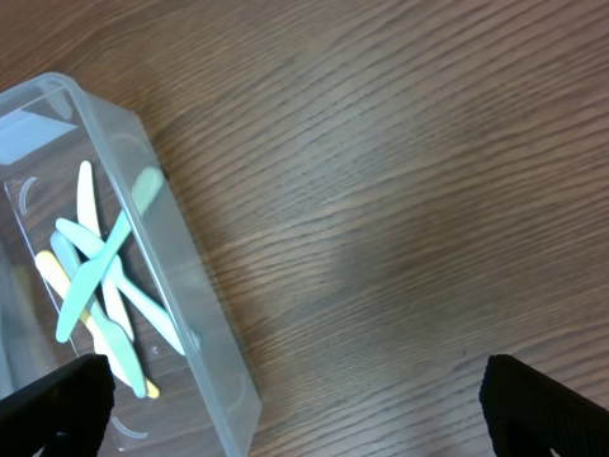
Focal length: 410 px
* **depth to the spot at (198, 323):** 30 centimetres
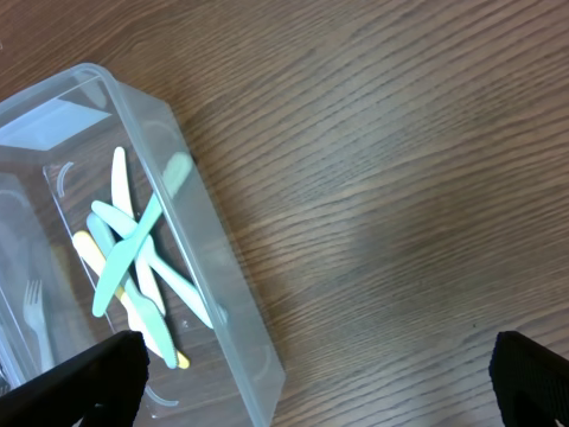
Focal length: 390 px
* **depth to the spot at (484, 119):** 30 centimetres
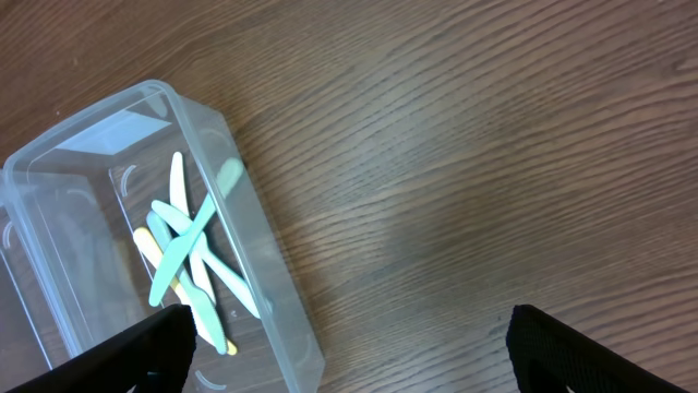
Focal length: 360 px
* **depth to the spot at (38, 318):** 44 centimetres
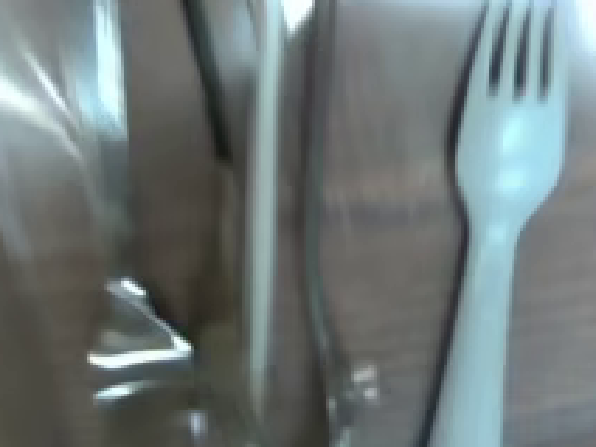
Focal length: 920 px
* **depth to the spot at (299, 220):** 24 centimetres
